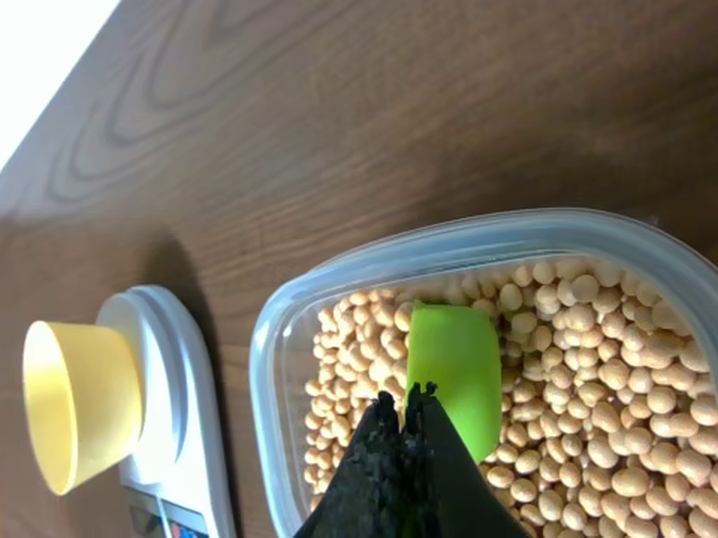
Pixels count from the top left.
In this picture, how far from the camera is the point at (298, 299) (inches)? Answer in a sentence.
The distance from the camera to the point at (298, 299) is 6.8 inches.
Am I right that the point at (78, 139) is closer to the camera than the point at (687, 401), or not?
no
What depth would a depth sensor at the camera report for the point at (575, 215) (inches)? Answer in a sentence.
From the viewpoint of this photo, the point at (575, 215) is 4.2 inches away.
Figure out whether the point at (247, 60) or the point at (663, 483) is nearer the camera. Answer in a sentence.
Of the point at (247, 60) and the point at (663, 483), the one nearer the lens is the point at (663, 483).
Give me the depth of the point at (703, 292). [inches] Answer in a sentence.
From the viewpoint of this photo, the point at (703, 292) is 3.4 inches away.
